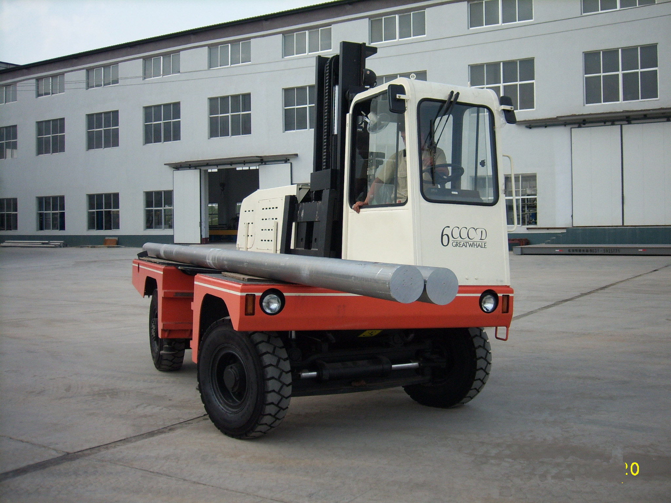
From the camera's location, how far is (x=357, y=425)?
15.8 ft

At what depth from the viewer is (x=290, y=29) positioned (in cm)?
3055

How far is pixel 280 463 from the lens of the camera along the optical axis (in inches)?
158

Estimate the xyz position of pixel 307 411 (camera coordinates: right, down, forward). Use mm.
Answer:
(-234, 1339, 5207)

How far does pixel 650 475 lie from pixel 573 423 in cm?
105

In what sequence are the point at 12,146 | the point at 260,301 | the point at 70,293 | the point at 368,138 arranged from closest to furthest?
1. the point at 260,301
2. the point at 368,138
3. the point at 70,293
4. the point at 12,146

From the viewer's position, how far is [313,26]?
30.0 metres

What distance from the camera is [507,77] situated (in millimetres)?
26172

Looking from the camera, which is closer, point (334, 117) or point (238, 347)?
point (238, 347)

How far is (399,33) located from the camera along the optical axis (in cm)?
2839

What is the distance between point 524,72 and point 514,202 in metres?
22.7

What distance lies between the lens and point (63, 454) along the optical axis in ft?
13.6

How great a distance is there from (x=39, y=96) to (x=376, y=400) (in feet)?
135

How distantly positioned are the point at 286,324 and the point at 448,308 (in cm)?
114

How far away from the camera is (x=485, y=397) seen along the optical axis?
563cm

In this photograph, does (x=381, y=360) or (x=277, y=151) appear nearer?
(x=381, y=360)

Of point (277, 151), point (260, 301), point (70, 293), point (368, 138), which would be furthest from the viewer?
point (277, 151)

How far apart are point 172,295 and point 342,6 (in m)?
25.9

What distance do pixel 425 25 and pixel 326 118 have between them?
24.3 m

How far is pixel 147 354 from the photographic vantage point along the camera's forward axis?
24.7 ft

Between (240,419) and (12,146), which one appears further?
(12,146)

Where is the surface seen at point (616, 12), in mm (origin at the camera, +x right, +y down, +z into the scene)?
(10771, -9161, 23938)

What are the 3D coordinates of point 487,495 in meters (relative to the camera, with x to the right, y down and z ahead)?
(0.86, 1.38, 3.52)
